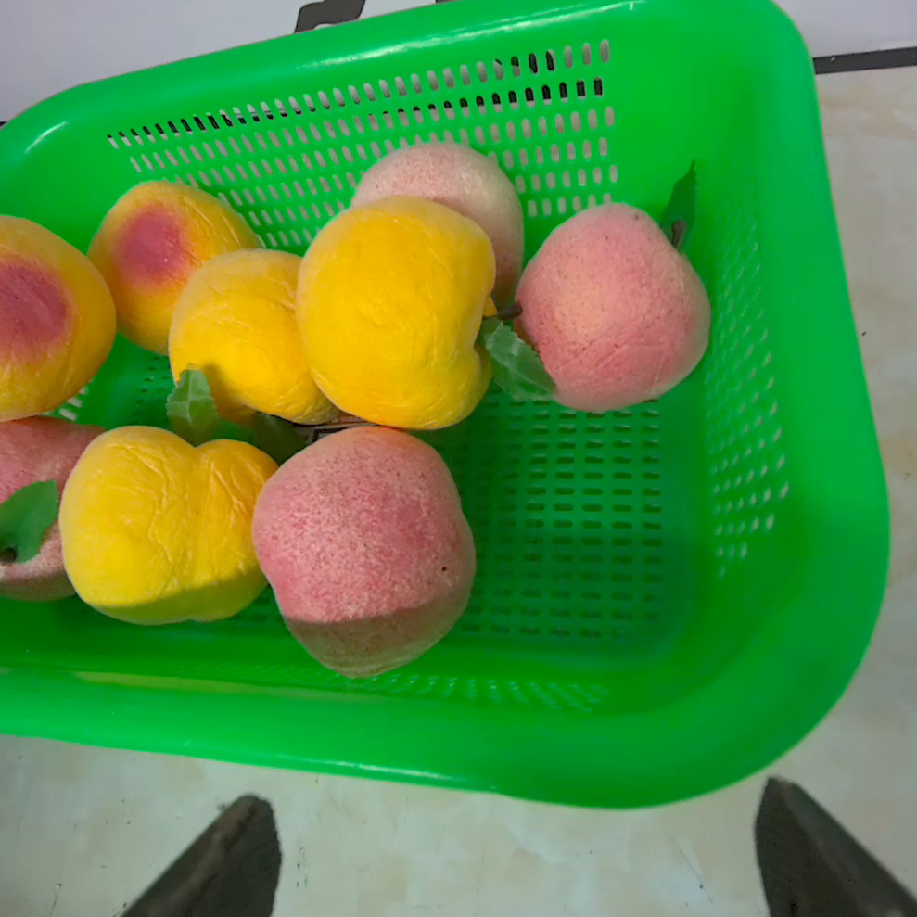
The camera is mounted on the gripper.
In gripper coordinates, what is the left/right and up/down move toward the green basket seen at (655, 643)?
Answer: right: 0.050m; down: 0.067m
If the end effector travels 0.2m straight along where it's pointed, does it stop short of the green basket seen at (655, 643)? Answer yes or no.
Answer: no
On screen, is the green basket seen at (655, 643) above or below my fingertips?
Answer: above
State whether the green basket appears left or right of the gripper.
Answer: right
